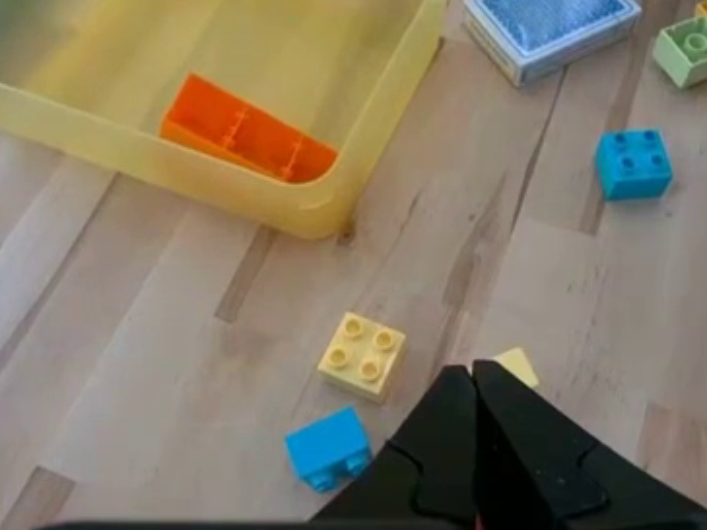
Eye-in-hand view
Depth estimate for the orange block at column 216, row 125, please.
312 mm

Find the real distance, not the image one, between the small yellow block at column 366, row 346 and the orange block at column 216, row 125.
133 mm

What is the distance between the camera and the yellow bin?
410 mm

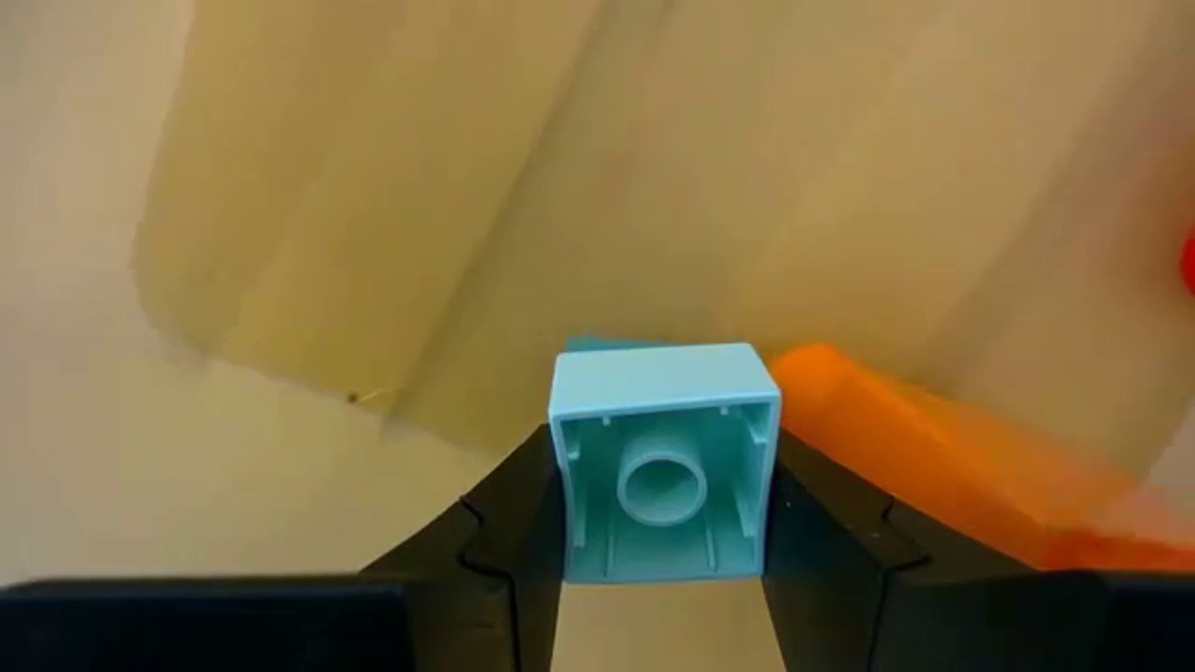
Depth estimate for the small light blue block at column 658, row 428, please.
92 mm

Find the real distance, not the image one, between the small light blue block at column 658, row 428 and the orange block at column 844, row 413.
58 mm

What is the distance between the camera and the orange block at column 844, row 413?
130 mm

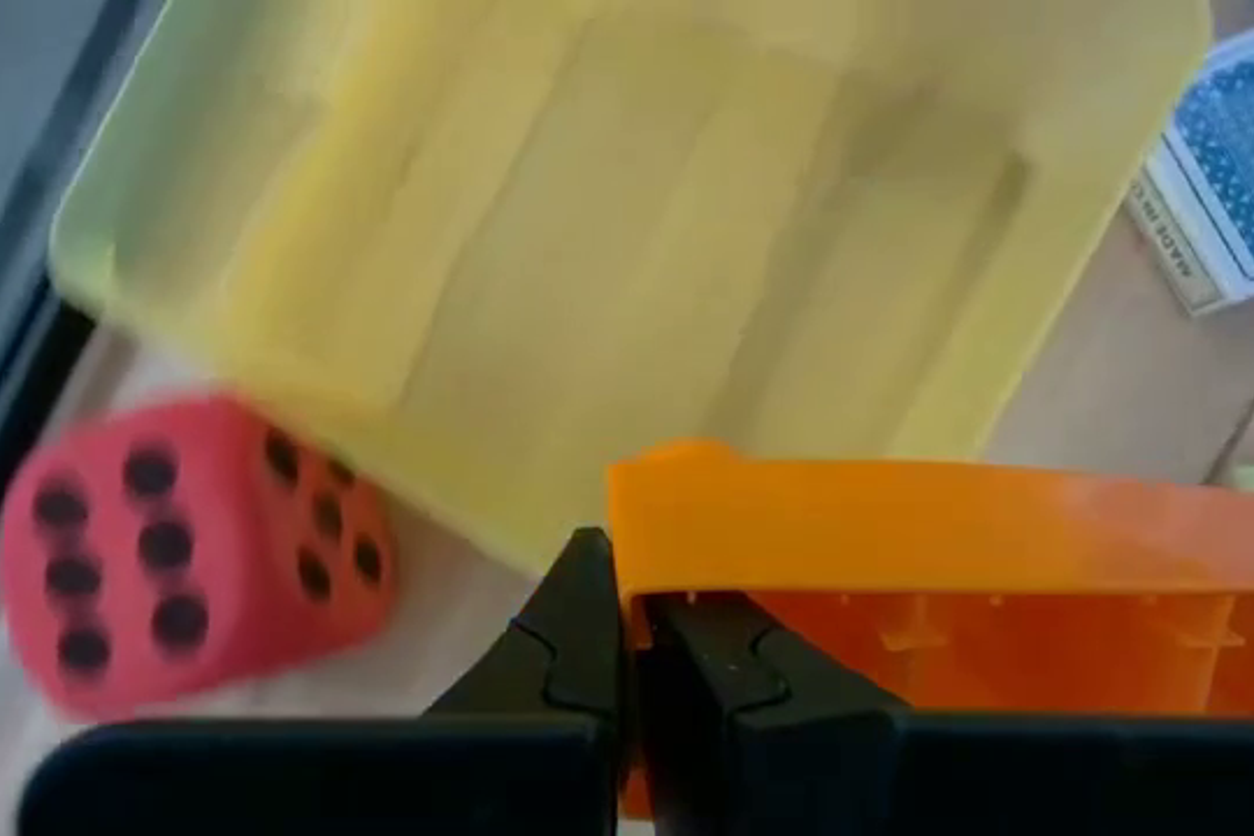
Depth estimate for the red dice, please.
188 mm

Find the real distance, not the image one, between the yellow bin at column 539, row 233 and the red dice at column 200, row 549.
147 mm

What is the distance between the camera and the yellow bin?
259 mm

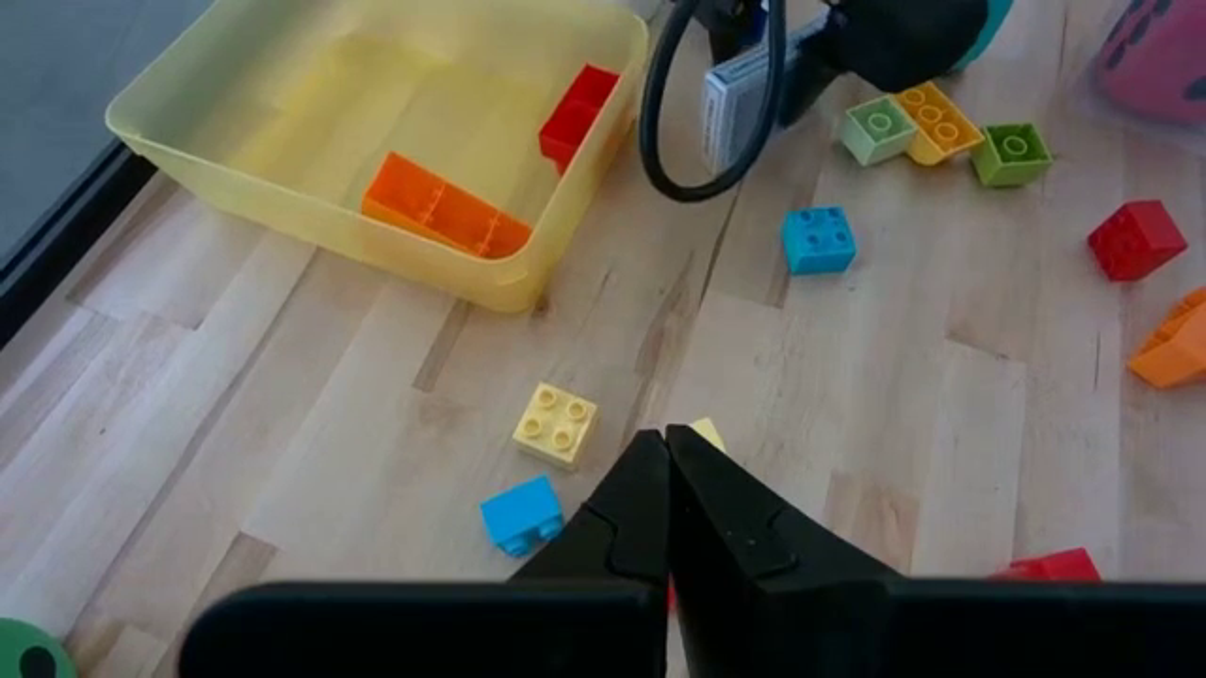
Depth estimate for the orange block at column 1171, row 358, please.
303 mm

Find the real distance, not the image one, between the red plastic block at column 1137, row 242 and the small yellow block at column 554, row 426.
325 mm

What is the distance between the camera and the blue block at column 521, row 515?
264 mm

